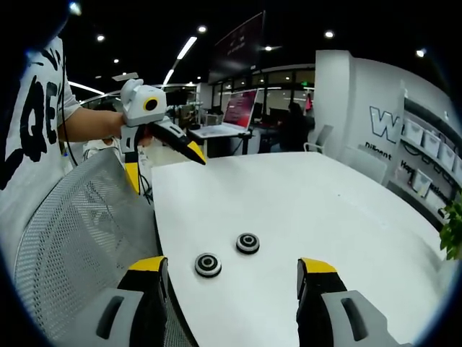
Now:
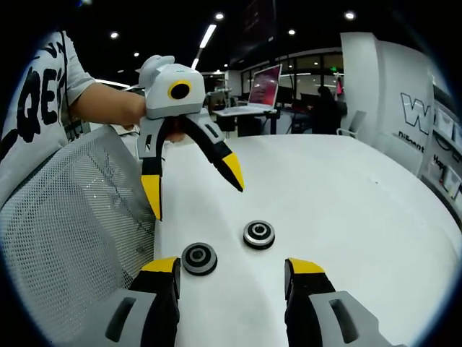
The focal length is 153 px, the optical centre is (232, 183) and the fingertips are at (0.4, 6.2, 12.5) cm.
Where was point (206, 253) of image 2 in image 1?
[214, 260]
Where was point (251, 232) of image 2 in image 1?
[242, 241]
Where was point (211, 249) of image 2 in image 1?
[216, 257]
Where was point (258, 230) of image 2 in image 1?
[248, 240]
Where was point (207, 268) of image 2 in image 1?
[215, 271]
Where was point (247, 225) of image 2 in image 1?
[239, 237]
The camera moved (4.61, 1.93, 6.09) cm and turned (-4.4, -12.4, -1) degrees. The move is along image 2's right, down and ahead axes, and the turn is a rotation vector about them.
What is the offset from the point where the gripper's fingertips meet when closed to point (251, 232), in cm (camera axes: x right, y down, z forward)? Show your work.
Match in image 1: (242, 241)
Lens distortion: small
Without the rotation = (242, 241) rotated by (4.4, 12.4, 1) degrees = (275, 230)
Disparity in x = 275 − 251 = 24 px
Pixels from centre = 275 − 232 = 43 px
Depth = (focal length × move right − pixels from centre × move ahead) / disparity = (153 × 4.61 − 43 × 6.09) / 24 = (705.33 − 261.87) / 24 = 443.46 / 24 = 18.5 cm
Right of the camera ≈ 2.4 cm
Down from the camera ≈ 6.1 cm
Offset = (right, down, depth) − fingertips = (2.4, 6.1, 18.5) − (0.4, 6.2, 12.5) = (2.0, -0.1, 6.0) cm
Between the fingers? no
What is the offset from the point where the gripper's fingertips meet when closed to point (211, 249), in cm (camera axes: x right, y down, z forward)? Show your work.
Match in image 1: (216, 257)
Lens distortion: small
Without the rotation = (216, 257) rotated by (4.4, 12.4, 1) degrees = (248, 243)
Disparity in x = 248 − 211 = 37 px
Pixels from centre = 248 − 232 = 16 px
Depth = (focal length × move right − pixels from centre × move ahead) / disparity = (153 × 4.61 − 16 × 6.09) / 37 = (705.33 − 97.44) / 37 = 607.89 / 37 = 16.4 cm
Right of the camera ≈ -2.5 cm
Down from the camera ≈ 7.6 cm
Offset = (right, down, depth) − fingertips = (-2.5, 7.6, 16.4) − (0.4, 6.2, 12.5) = (-2.9, 1.4, 3.9) cm
Between the fingers? no
